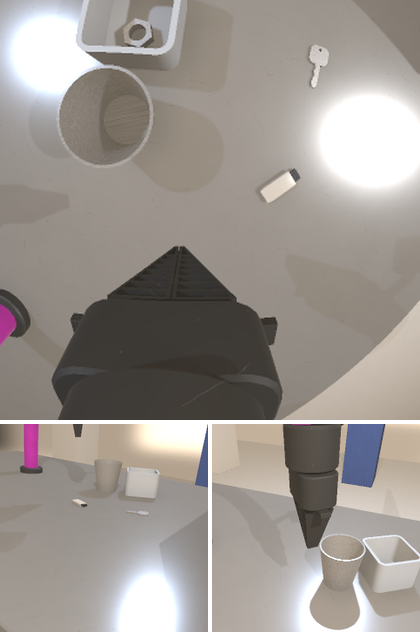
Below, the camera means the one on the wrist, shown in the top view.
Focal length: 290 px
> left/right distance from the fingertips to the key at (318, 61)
Right 162 mm
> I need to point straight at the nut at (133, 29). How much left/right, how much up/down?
Left 62 mm, up 195 mm
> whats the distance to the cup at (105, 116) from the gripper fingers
212 mm
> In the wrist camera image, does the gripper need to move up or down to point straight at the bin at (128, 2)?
Up
